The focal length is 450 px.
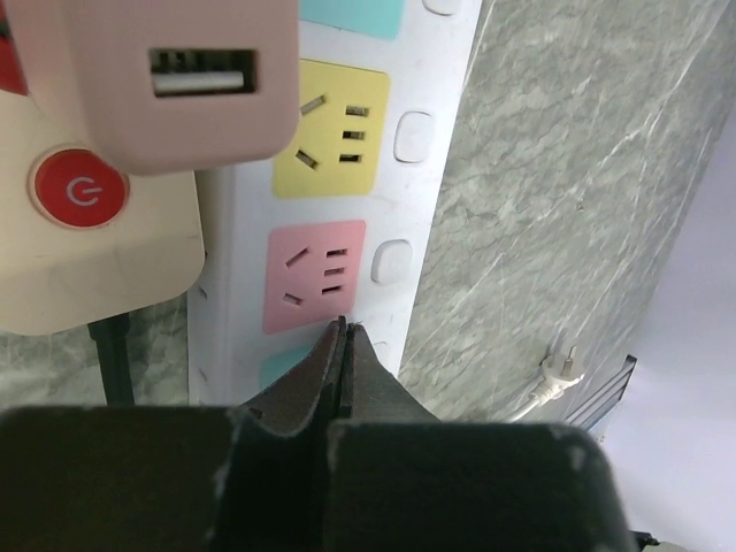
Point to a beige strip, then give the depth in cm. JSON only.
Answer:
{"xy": [104, 265], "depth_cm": 9.7}

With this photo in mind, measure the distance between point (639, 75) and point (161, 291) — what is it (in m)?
0.307

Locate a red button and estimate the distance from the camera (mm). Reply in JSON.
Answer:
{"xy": [77, 192], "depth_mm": 87}

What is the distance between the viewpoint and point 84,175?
8.7 cm

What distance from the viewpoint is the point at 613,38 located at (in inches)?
9.49

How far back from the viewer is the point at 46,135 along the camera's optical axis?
0.267 ft

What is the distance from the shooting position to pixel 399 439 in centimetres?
3.3

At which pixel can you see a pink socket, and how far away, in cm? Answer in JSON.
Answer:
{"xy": [314, 276], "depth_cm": 13.6}

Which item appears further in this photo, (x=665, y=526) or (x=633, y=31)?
(x=665, y=526)

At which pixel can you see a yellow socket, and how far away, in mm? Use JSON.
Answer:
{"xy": [334, 129], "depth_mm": 118}

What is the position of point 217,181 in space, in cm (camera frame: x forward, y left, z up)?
(10.7, 3.5, 2.3)

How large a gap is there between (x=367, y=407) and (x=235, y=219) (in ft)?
0.192

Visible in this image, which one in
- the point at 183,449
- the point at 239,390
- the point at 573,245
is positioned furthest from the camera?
the point at 573,245

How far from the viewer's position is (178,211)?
103 millimetres

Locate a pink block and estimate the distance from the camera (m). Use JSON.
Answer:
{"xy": [161, 75], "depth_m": 0.048}

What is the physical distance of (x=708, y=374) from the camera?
21.15 inches

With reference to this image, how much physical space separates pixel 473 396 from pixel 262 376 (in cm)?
21.7

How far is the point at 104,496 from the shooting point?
0.030 metres

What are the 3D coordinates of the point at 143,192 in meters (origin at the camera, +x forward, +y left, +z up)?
(0.096, 0.048, 0.019)

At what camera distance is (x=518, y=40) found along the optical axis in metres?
0.193

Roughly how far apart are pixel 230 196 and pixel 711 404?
65.7 cm
